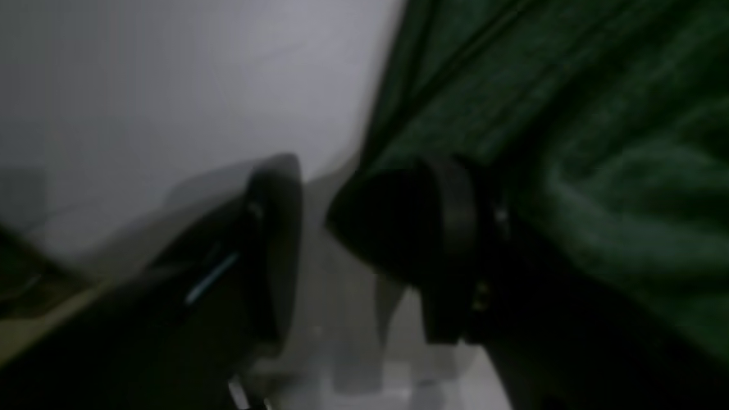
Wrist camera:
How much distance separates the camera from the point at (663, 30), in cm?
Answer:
It's roughly 13.1 cm from the lens.
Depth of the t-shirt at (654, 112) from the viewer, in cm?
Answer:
It's 13.1 cm away.
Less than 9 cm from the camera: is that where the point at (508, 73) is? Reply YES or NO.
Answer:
NO
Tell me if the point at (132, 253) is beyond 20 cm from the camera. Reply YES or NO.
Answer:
NO
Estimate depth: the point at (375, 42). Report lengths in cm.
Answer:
Roughly 12.5 cm.
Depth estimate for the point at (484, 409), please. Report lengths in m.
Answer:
Looks like 0.125 m.
